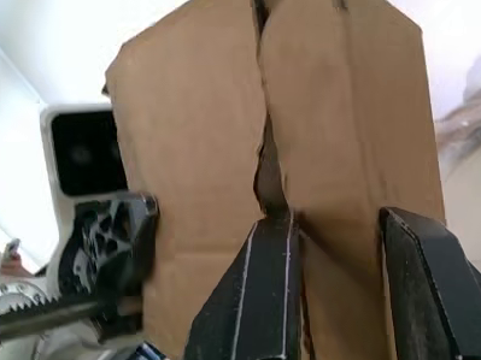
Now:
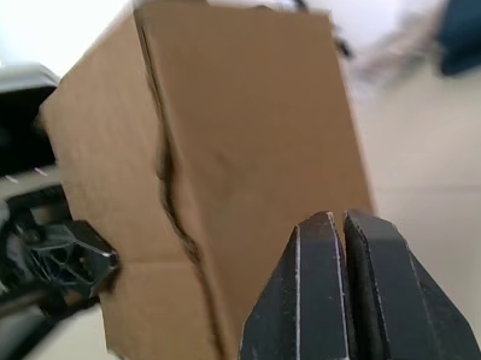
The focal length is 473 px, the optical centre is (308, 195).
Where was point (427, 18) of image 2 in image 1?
out of view
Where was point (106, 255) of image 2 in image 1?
moved
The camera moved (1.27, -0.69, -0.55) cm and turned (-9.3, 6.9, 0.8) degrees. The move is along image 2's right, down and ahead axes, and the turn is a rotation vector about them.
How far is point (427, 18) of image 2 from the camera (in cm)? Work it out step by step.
Same point in image 1: out of view, so can't triangulate
Depth ≈ 64.1 cm
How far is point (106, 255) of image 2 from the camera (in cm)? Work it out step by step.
Same point in image 1: it moved, so can't triangulate
Depth ≈ 15.6 cm
